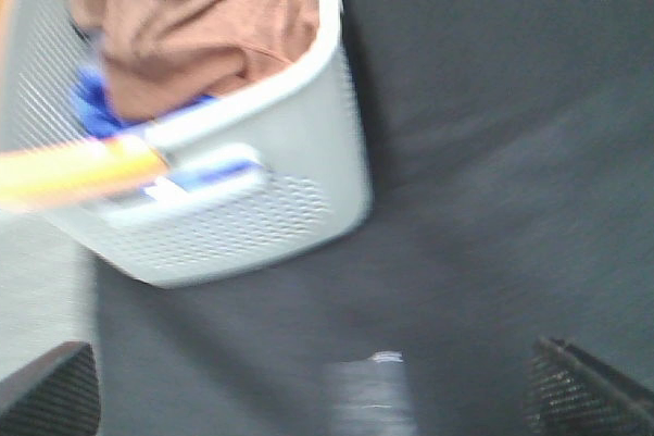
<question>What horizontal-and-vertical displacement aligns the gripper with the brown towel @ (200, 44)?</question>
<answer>Left by 0.086m / up by 0.064m</answer>
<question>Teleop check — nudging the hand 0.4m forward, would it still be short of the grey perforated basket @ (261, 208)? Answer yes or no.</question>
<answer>No</answer>
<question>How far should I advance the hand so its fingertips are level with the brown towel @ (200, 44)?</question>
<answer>0.365m</answer>
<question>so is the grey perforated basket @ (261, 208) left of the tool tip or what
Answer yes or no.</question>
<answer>Yes</answer>
